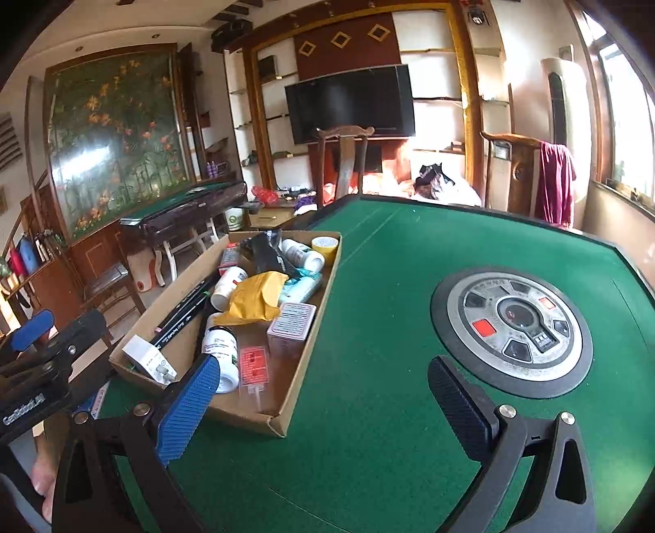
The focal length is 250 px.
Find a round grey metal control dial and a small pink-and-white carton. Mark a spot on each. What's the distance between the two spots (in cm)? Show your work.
Round grey metal control dial: pixel (511, 327), depth: about 21.3 cm
Small pink-and-white carton: pixel (291, 324), depth: about 21.5 cm
Gap across the image: about 23.1 cm
Depth gap = 21.5 - 21.3 = 0.2 cm
Straight-line distance = sqrt(gap across the image^2 + depth gap^2) = sqrt(23.1^2 + 0.2^2) = 23.1 cm
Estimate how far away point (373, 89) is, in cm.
160.9
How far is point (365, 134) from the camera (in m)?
1.056
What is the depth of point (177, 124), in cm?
227.3
